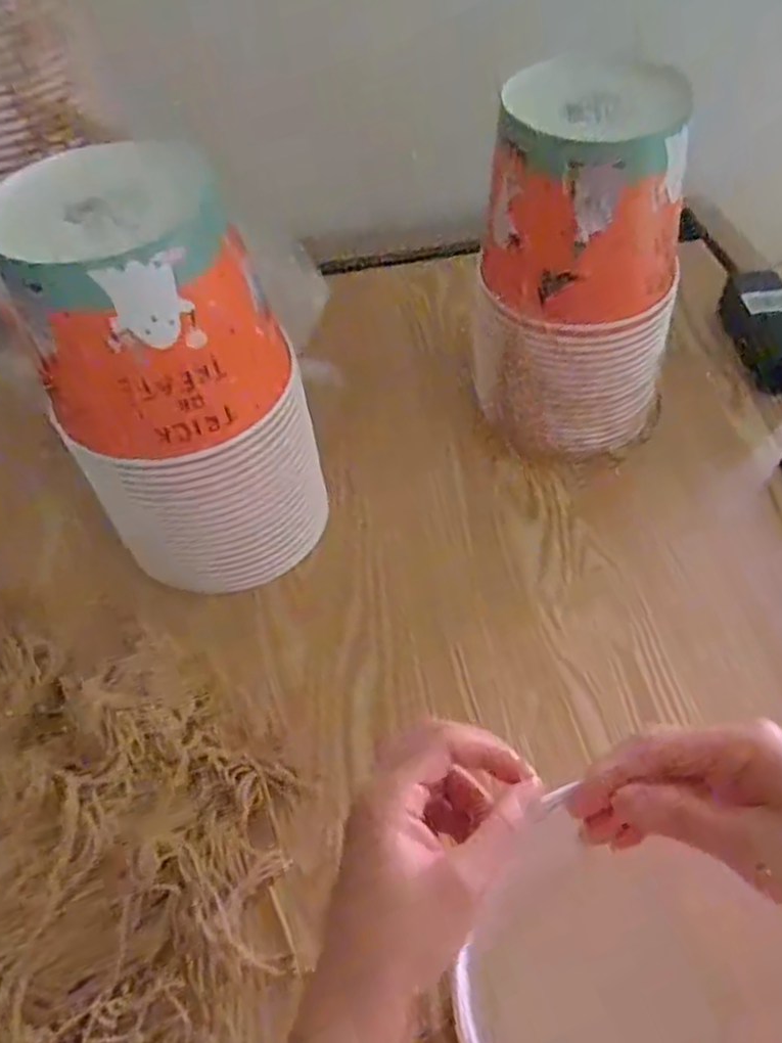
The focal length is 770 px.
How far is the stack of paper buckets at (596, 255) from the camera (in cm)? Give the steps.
Edges: (598, 57), (563, 455)
True size ≈ 31.7 cm
Size in the image = √((598 - 563)² + (455 - 57)²) = 400 px
Distance from the camera = focal length × true size / size in the image = 770 × 31.7 / 400 = 61.0 cm
